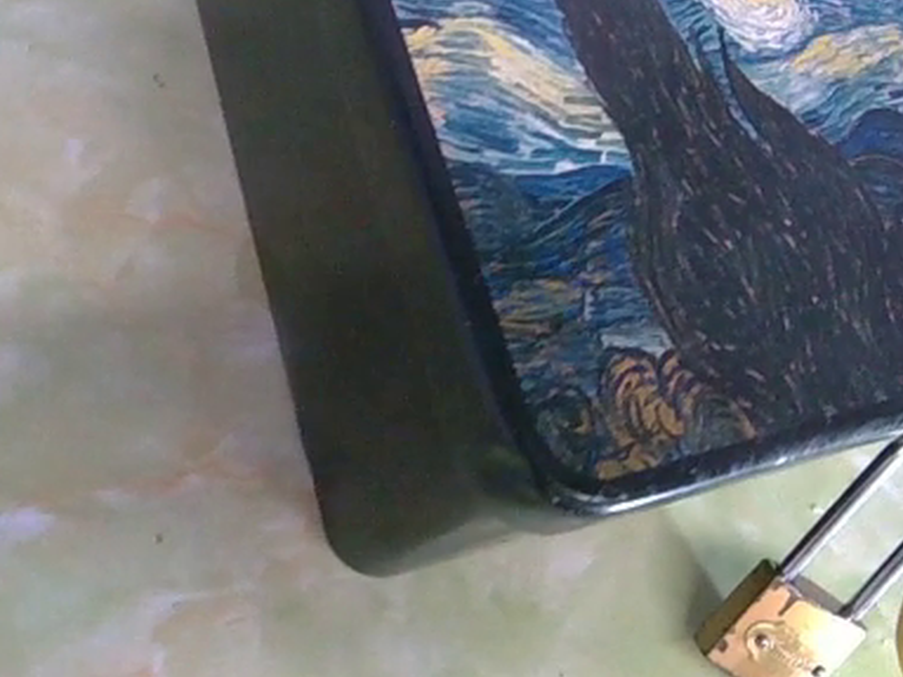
Would the painted box located at (734, 112) be cut away before the middle if you cropped the photo bit by bit from its left side? Answer: no
As the wrist camera sees it, which direction, right or left, brings the gripper toward contact with the padlock located at (781, 631)? Answer: right
